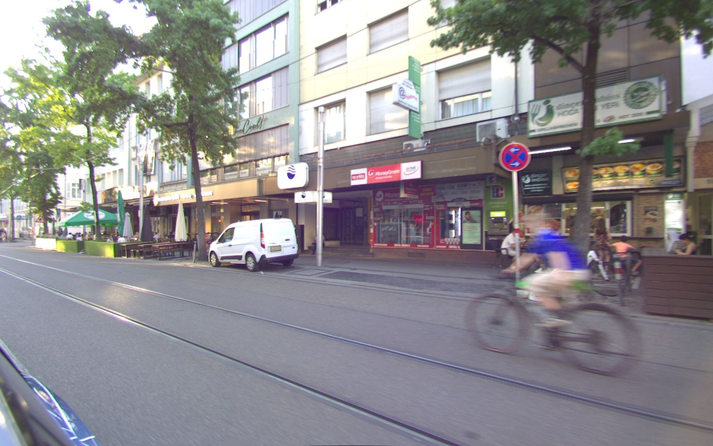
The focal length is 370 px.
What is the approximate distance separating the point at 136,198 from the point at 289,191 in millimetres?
17112

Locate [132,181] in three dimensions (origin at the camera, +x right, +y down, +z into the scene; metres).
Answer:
(-20.04, -3.60, 34.00)

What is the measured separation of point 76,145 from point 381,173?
22664 millimetres

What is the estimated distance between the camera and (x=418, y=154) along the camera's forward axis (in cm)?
1220

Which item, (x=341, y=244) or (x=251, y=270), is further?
(x=341, y=244)

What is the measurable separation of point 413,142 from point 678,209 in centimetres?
818

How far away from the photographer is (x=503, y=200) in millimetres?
12843

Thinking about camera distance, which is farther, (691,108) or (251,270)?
(251,270)

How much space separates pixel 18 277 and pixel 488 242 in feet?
53.1

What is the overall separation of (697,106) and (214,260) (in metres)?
15.4

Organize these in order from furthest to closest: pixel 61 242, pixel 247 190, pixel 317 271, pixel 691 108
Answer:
pixel 61 242 > pixel 247 190 > pixel 317 271 > pixel 691 108

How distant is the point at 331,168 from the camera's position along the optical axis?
14590 mm

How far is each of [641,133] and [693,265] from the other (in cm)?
431

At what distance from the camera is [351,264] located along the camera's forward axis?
565 inches

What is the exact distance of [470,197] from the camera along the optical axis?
13.6 meters

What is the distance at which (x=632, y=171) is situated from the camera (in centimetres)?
1025

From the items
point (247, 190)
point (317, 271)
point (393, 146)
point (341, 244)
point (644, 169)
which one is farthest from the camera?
point (341, 244)

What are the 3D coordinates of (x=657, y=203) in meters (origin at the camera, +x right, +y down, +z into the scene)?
(8.51, -0.48, 10.27)

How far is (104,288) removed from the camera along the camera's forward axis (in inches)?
389

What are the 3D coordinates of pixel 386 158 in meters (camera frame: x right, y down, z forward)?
(1.27, -2.18, 13.22)

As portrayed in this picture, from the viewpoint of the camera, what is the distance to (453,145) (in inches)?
553

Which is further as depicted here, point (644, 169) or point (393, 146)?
point (393, 146)

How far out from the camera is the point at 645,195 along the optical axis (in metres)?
10.4
